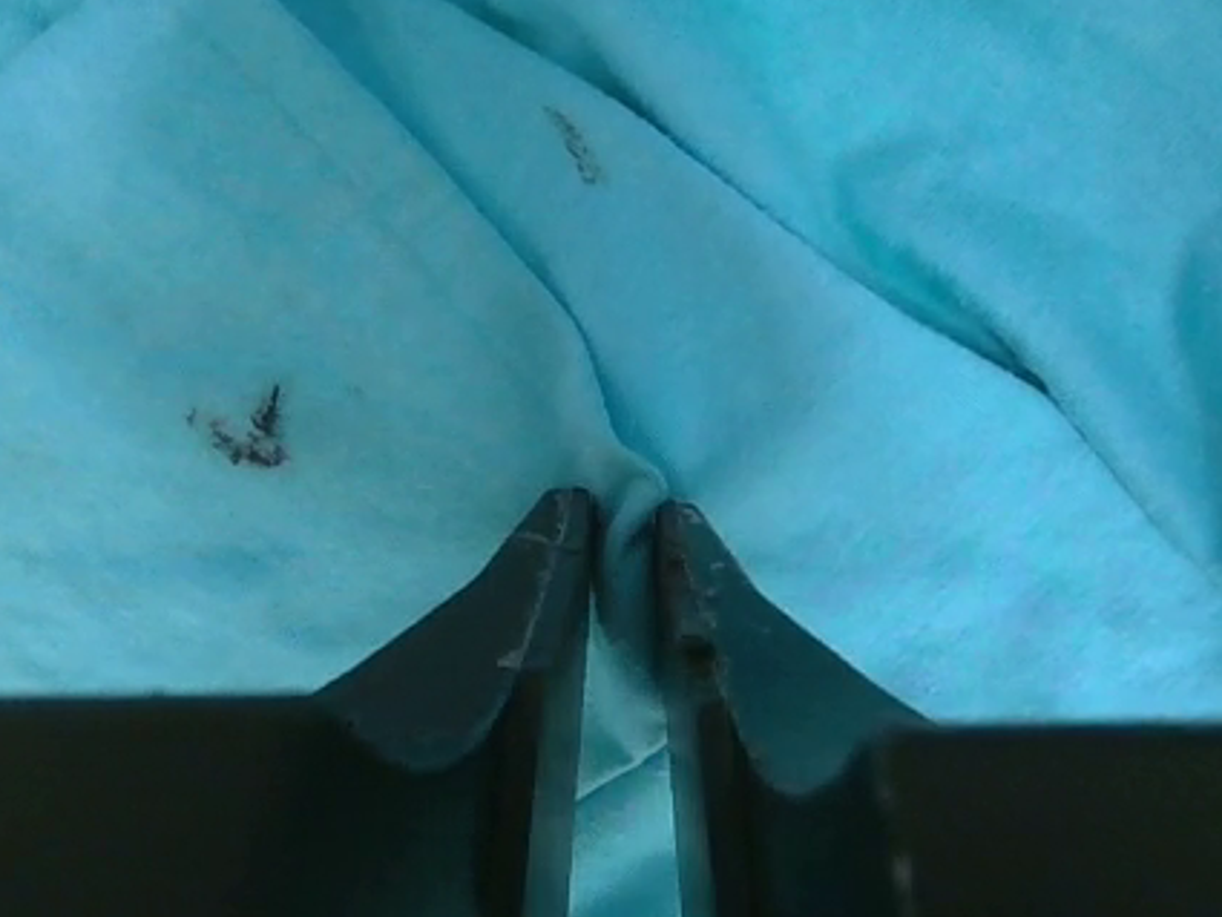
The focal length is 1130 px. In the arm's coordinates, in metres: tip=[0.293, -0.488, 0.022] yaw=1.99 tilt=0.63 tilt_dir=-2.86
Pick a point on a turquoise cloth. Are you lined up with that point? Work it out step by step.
Turquoise cloth: pixel (958, 136)
Spot straight below the gripper: (625, 529)
Gap right in the image ≈ 0.038 m
Gap up in the image ≈ 0.052 m
Image right, in the arm's axes = (cos(yaw), sin(yaw)) = (cos(1.99), sin(1.99)) = (-0.407, 0.913)
Image up, in the arm's axes = (-sin(yaw), cos(yaw)) = (-0.913, -0.407)
Move = gap right × image right + gap up × image up = 0.038 × (-0.407, 0.913) + 0.052 × (-0.913, -0.407) = (-0.063, 0.014) m
Goal = tip + move = (0.293, -0.488) + (-0.063, 0.014) = (0.230, -0.474) m
Distance to move = √((-0.063)² + 0.014²) = 0.065 m
Lined up (within 0.02 m)? 0.065 ≥ 0.02, so no
